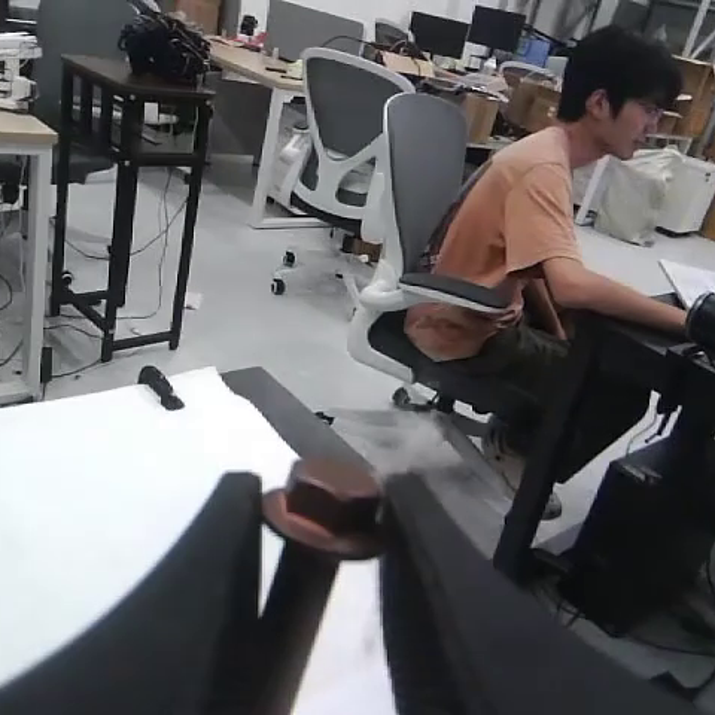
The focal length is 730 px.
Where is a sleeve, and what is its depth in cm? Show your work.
Position in the image: (539, 216)
Edges: (504, 221), (572, 212)
Size in the image = sqrt((572 - 504)**2 + (221 - 212)**2) = 69 px
Real size ~ 13.9 cm
Depth = focal length * real size / size in the image = 730 * 13.9 / 69 = 147.1 cm
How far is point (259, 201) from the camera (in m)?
3.69
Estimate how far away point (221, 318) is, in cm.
270.7
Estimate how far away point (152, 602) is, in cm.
7.8
